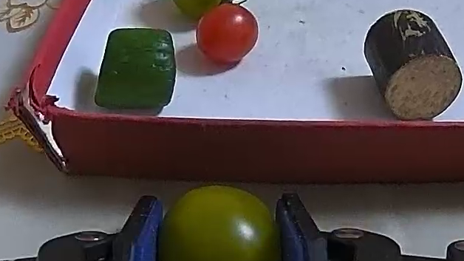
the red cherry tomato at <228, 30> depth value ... 23.3cm.
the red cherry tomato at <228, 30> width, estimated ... 2.7cm.
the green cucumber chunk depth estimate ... 20.4cm.
